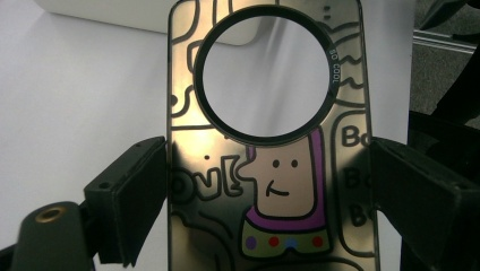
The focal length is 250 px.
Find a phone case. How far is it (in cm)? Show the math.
Pixel: (271, 208)
Edge pixels: (169, 135), (369, 135)
Span in pixels = 369 - 169 = 200 px
Real span ~ 7.1 cm
Distance = focal length * real span / span in pixels = 250 * 7.1 / 200 = 8.9 cm
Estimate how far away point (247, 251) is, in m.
0.08
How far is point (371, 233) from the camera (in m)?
0.08
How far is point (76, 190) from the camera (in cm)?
20.3
